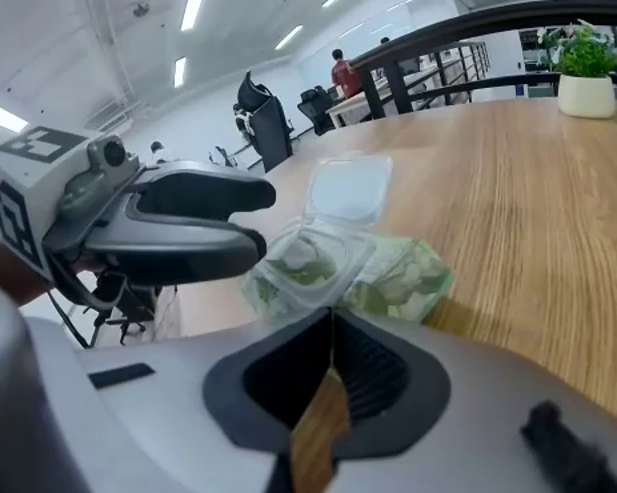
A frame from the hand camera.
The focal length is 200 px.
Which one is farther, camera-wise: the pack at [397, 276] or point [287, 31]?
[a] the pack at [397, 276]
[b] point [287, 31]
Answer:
[b]
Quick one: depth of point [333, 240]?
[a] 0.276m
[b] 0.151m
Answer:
[b]
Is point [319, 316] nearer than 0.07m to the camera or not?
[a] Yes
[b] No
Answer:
[b]
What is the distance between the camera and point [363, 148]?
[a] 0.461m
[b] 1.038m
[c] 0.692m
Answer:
[a]
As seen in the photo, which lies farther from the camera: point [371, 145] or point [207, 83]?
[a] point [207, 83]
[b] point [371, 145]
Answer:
[a]
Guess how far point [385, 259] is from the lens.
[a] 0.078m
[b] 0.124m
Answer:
[b]
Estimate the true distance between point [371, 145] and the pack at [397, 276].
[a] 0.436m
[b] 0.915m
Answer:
[a]
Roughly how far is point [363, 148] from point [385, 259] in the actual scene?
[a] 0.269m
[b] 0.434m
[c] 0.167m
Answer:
[b]
